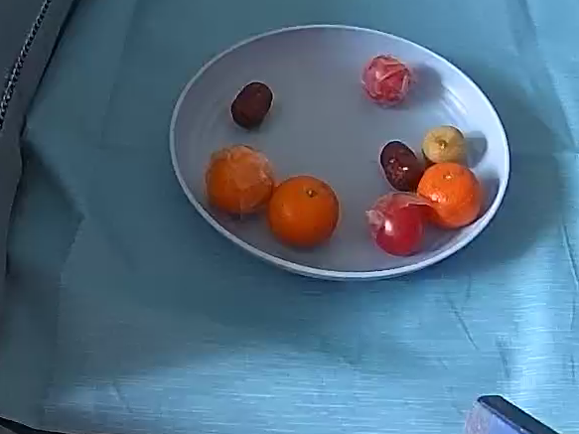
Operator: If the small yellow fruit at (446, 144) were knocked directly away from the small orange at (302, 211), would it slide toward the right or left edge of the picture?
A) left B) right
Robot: B
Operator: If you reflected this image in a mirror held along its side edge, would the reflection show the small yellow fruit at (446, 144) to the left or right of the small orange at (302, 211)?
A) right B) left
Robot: B
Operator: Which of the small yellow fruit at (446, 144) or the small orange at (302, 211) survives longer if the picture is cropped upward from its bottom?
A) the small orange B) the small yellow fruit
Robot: B
